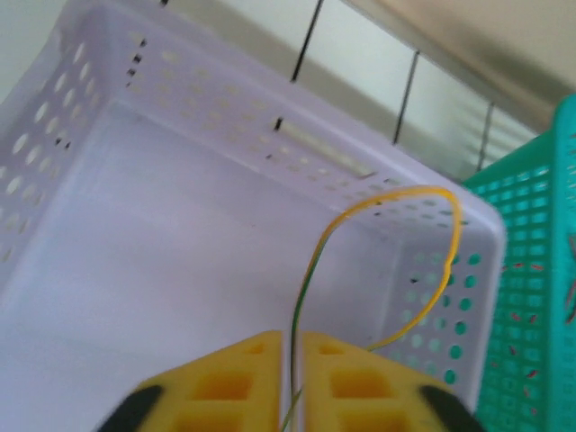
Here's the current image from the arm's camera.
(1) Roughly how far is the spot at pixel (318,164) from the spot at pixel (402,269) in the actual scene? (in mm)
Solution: 120 millimeters
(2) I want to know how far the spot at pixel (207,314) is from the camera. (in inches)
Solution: 8.6 inches
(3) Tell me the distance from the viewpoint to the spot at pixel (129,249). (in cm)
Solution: 20.5 centimeters
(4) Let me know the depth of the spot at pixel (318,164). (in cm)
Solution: 21.7 centimeters
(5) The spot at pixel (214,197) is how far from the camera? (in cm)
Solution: 22.7 centimeters
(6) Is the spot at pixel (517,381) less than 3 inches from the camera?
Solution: No
